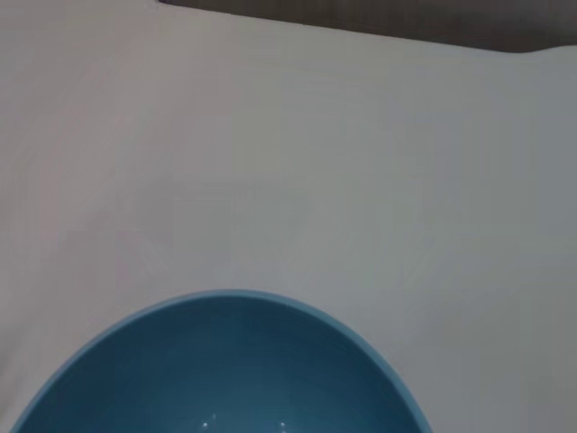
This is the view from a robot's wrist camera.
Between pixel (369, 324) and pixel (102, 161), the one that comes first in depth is pixel (369, 324).
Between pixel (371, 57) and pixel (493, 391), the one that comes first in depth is pixel (493, 391).
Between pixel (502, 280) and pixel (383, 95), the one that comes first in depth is pixel (502, 280).
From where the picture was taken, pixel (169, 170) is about 14.8 inches away.
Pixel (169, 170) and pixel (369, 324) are 6.9 inches apart.
